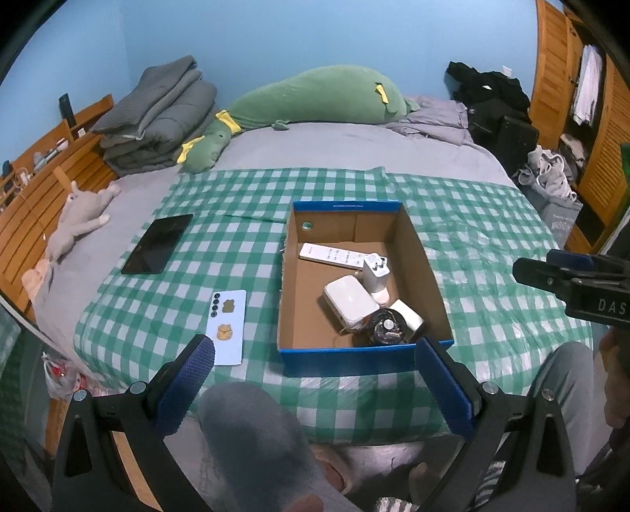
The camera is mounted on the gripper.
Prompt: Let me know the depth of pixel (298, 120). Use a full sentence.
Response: The z-distance from the camera to pixel (298, 120) is 106.8 cm.

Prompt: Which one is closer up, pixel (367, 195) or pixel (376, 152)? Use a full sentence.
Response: From the camera's viewpoint, the closer of pixel (367, 195) and pixel (376, 152) is pixel (367, 195).

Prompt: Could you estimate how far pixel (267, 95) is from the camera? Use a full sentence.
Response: Seen from the camera, pixel (267, 95) lies at a depth of 96.5 cm.

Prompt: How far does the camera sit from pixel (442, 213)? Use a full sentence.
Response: Seen from the camera, pixel (442, 213) lies at a depth of 59.5 cm.

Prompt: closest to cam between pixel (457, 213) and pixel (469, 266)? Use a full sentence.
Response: In the comparison between pixel (457, 213) and pixel (469, 266), the closer to the camera is pixel (469, 266).

